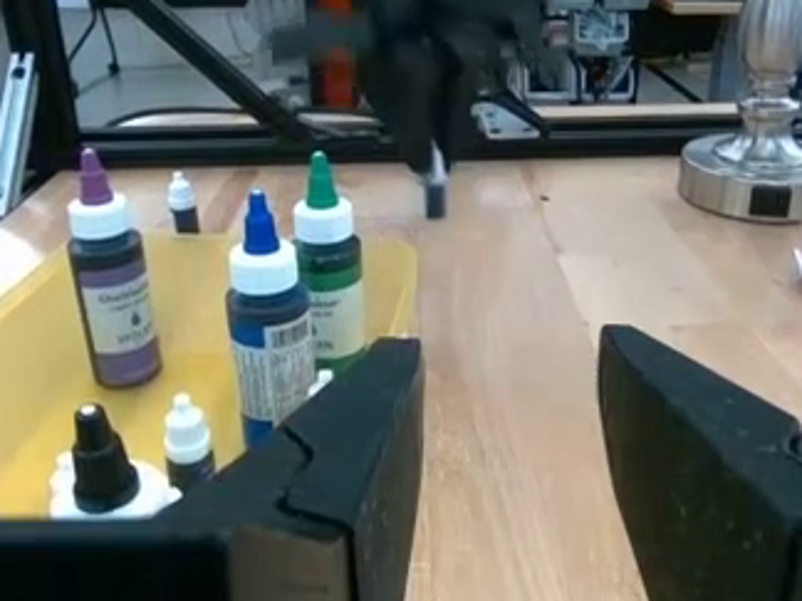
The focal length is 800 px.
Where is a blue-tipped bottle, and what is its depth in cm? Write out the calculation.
Pixel: (268, 298)
Edges: (228, 322), (309, 311)
Apparent size = sqrt((309 - 228)^2 + (322 - 311)^2) = 82 px
Actual size ≈ 3.3 cm
Distance from the camera = focal length * actual size / apparent size = 800 * 3.3 / 82 = 32.2 cm
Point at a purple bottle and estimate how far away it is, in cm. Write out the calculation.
Pixel: (102, 248)
Edges: (85, 149), (132, 384)
Apparent size = sqrt((132 - 85)^2 + (384 - 149)^2) = 240 px
Actual size ≈ 11.9 cm
Distance from the camera = focal length * actual size / apparent size = 800 * 11.9 / 240 = 39.7 cm
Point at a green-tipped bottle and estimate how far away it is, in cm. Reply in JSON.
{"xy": [323, 216], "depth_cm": 36.3}
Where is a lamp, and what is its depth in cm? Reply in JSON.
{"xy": [763, 176], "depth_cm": 59.1}
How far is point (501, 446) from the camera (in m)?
0.360
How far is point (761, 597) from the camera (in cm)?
6.4
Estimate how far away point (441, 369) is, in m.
0.419
